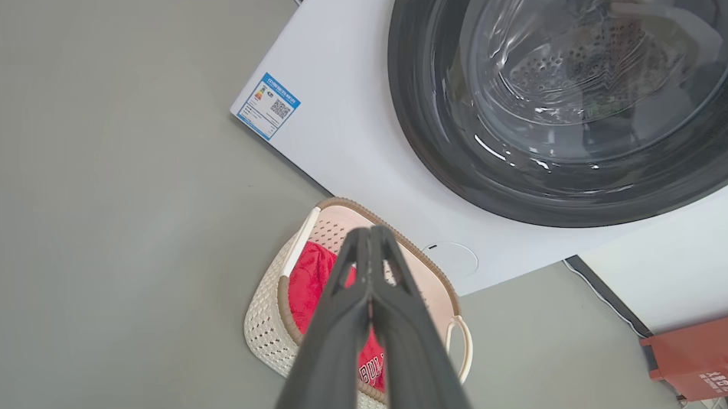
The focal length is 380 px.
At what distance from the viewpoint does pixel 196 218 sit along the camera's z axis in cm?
55.9

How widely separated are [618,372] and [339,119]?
4.900 ft

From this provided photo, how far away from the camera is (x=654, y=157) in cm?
50.0

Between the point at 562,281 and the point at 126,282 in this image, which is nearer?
the point at 126,282

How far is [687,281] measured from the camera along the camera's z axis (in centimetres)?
147.4

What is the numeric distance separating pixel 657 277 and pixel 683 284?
0.379ft

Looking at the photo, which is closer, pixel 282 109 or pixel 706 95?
pixel 706 95

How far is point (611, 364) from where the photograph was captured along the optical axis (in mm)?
1363

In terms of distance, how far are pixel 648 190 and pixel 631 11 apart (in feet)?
0.804

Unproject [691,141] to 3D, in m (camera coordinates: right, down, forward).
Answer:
(0.432, -0.084, 0.470)

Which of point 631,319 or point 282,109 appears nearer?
point 282,109

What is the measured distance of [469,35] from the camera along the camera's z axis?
0.483 metres

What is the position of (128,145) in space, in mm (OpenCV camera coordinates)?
(-341, -85, 549)

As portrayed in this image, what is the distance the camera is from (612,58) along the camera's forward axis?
1.581ft

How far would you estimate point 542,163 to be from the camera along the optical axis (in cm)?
56.6

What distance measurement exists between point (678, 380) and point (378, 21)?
7.078 ft

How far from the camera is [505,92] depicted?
0.541 meters

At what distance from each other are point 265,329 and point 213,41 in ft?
2.011

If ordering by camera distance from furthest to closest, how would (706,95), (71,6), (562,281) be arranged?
(562,281)
(71,6)
(706,95)

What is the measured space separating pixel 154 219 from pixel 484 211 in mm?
520

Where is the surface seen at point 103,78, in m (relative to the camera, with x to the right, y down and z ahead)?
(-0.396, -0.192, 0.574)

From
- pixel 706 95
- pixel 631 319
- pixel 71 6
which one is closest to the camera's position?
pixel 706 95

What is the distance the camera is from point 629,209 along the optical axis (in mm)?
541
